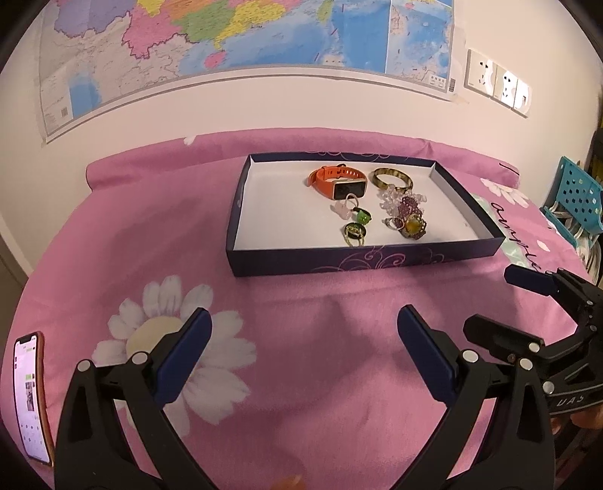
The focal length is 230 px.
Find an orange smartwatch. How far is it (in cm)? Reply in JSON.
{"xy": [339, 183], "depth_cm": 25.4}
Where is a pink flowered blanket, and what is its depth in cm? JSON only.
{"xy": [286, 339], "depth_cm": 15.1}
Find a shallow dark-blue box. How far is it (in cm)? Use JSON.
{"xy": [324, 262], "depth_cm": 18.4}
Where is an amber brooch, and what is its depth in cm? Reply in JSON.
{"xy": [413, 226], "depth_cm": 22.7}
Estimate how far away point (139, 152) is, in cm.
32.6
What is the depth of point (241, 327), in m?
0.16
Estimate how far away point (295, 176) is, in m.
0.30
